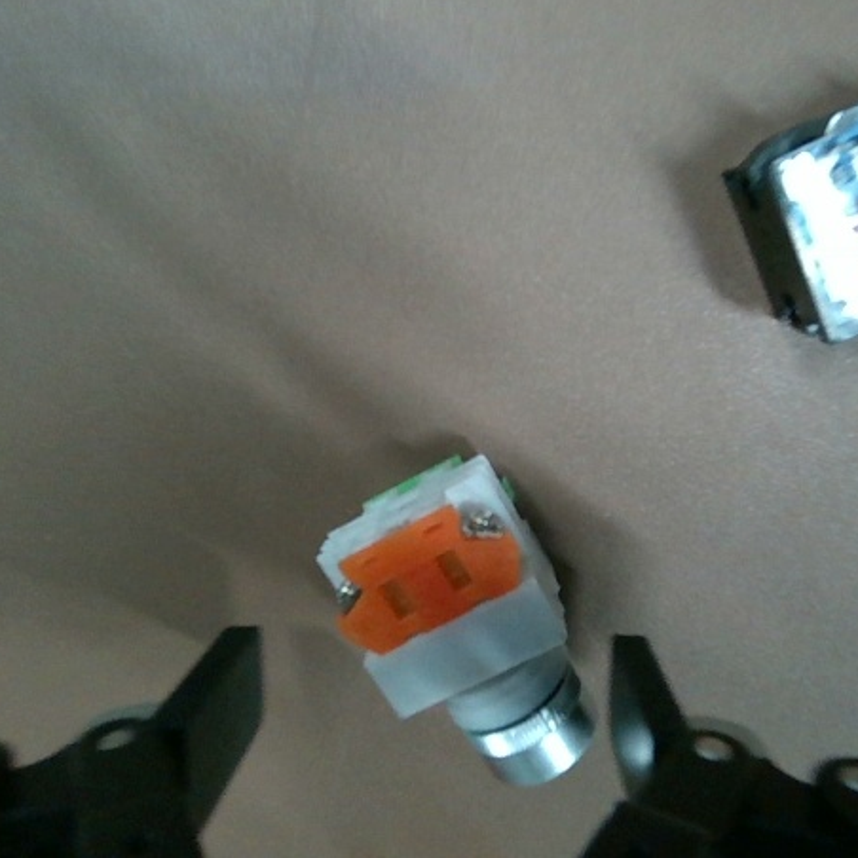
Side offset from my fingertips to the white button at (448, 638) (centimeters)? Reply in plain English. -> The lateral offset of the white button at (448, 638) from the gripper fingertips is 0.4 centimeters to the right.
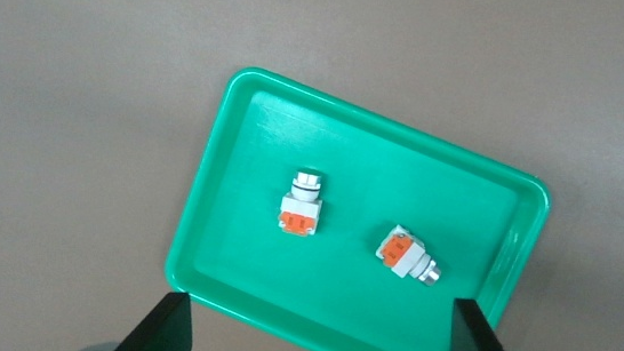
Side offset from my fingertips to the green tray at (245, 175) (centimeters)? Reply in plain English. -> The lateral offset of the green tray at (245, 175) from the gripper fingertips is 10.1 centimeters to the left.
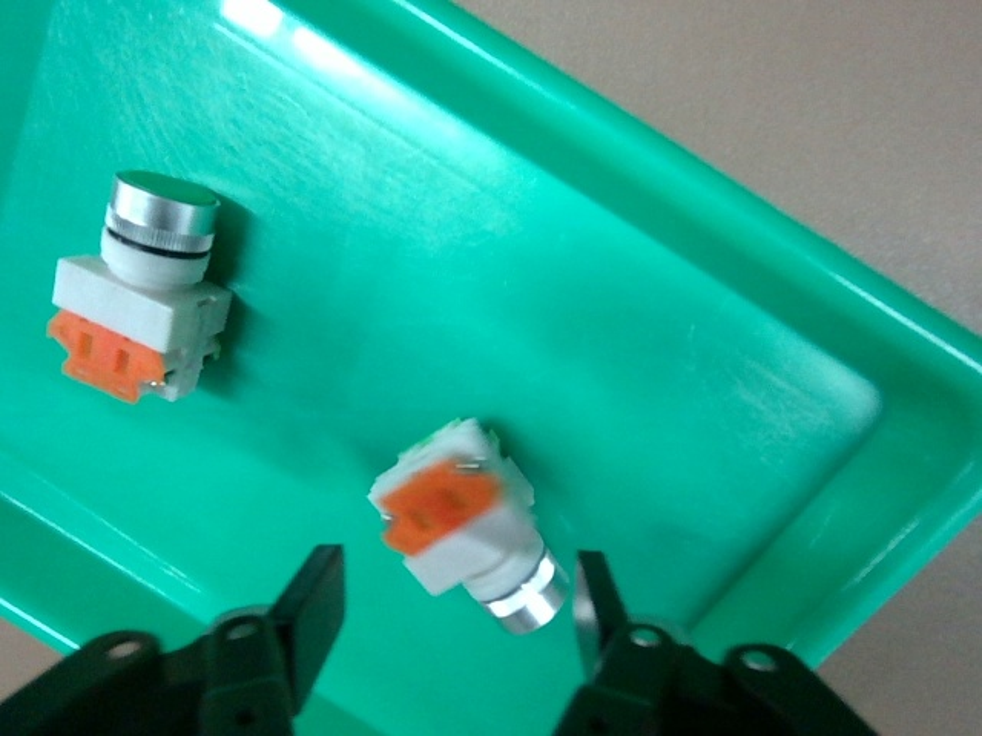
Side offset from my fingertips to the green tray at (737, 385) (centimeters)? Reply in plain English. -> The lateral offset of the green tray at (737, 385) from the gripper fingertips is 8.1 centimeters to the right.
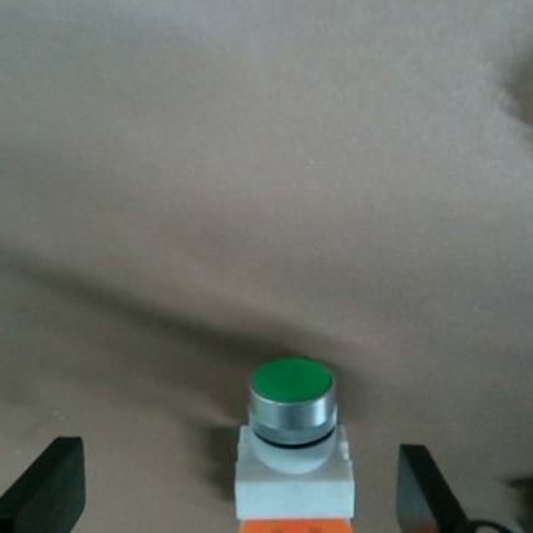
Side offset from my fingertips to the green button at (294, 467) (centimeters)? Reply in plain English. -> The lateral offset of the green button at (294, 467) from the gripper fingertips is 1.6 centimeters to the right.
